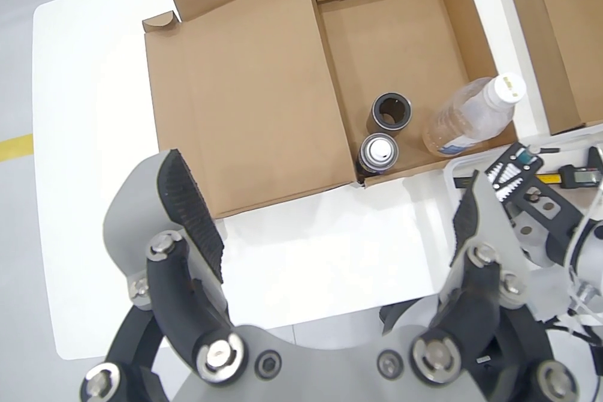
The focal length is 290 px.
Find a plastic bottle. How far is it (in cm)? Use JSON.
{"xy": [481, 110], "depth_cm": 27.8}
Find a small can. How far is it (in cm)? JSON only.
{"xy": [379, 152], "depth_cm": 32.5}
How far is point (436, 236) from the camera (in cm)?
41.5
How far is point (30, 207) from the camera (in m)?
1.175
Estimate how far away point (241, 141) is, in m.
0.392
